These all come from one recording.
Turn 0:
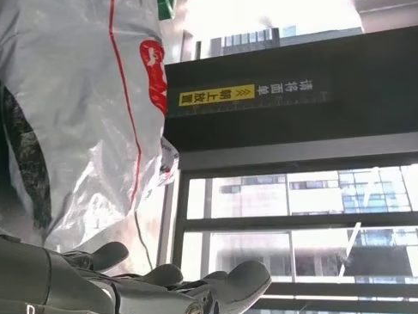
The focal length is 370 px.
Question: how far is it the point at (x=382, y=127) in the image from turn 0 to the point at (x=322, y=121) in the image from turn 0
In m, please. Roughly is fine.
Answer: 0.05 metres.

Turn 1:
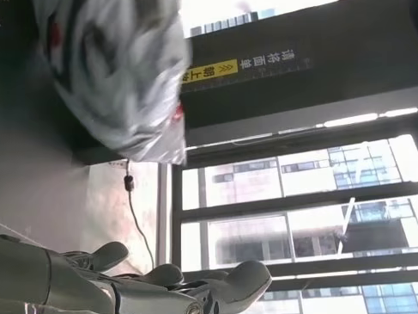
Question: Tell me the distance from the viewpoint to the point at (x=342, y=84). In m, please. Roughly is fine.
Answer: 0.39 metres.

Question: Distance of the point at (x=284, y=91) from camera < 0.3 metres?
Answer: No.

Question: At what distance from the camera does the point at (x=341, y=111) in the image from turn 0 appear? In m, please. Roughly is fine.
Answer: 0.39 metres.

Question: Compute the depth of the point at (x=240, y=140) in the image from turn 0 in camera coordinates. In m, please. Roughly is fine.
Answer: 0.40 metres.

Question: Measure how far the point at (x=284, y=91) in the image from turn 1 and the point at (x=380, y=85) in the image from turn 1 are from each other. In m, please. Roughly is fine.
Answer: 0.09 metres.

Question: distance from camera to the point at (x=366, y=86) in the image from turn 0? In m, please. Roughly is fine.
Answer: 0.40 metres.

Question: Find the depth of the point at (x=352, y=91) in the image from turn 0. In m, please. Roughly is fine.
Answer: 0.40 metres.

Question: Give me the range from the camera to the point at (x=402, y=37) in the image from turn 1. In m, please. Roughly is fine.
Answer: 0.39 metres.

